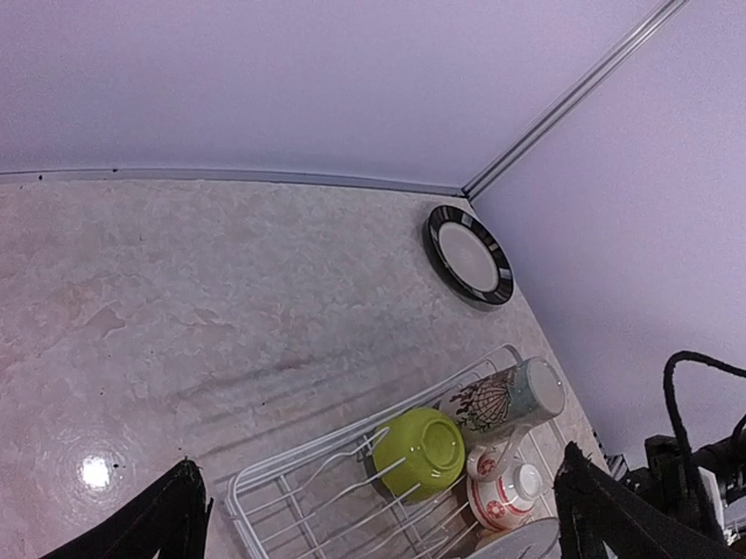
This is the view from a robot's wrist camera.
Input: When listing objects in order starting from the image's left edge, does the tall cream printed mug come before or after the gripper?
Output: after
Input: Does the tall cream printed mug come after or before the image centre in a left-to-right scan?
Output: after
